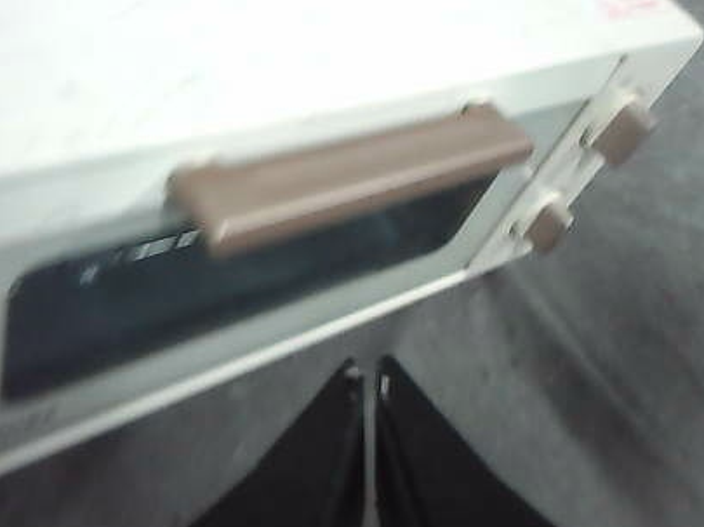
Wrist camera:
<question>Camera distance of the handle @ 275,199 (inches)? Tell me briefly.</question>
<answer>Roughly 9.1 inches.</answer>
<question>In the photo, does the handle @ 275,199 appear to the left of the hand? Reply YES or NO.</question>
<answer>YES</answer>
